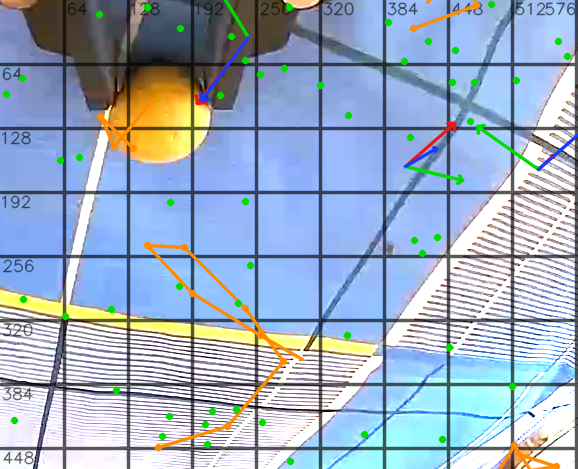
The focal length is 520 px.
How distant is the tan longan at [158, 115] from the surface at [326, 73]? 4.6 cm
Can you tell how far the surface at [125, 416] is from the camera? 21.1 cm
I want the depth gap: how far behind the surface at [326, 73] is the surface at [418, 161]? 2.8 cm
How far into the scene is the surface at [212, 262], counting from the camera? 16.3 cm
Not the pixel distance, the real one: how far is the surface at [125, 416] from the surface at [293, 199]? 12.9 cm
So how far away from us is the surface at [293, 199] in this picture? 15.6 cm
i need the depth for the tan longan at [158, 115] 11.0 cm
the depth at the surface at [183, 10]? 11.0 cm
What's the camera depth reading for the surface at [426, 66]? 13.5 cm
